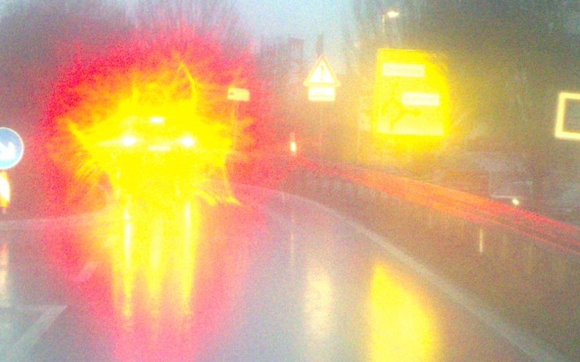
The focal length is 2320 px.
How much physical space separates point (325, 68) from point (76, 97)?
1569 cm

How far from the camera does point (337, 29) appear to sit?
53.5 m

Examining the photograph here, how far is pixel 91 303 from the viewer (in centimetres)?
3344

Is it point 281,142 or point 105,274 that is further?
point 281,142

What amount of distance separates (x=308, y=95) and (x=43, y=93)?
20592mm

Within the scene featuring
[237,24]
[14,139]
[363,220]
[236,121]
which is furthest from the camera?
[236,121]

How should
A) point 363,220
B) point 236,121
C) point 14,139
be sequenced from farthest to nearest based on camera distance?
point 236,121 > point 363,220 > point 14,139

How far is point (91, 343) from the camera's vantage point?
3344 centimetres

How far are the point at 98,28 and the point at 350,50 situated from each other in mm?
20692

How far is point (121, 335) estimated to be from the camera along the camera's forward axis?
33459mm

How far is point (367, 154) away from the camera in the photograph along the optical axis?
53.5m

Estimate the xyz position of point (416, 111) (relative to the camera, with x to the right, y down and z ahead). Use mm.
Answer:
(2542, -1387, 46509)

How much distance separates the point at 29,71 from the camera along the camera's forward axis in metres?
33.2

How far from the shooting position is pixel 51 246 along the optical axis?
109ft

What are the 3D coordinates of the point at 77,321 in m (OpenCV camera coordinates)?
(-3.06, 2.00, 33.40)

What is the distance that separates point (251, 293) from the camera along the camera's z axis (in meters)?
64.3

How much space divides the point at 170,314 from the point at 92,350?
1.23 meters

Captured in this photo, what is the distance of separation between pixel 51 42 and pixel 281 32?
20.6 meters

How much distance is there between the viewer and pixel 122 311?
110 feet

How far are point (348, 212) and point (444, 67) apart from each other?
351 centimetres

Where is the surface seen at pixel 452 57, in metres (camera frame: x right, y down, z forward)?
(3.26, -2.46, 46.51)

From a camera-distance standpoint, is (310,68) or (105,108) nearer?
(105,108)

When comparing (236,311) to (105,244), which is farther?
(236,311)
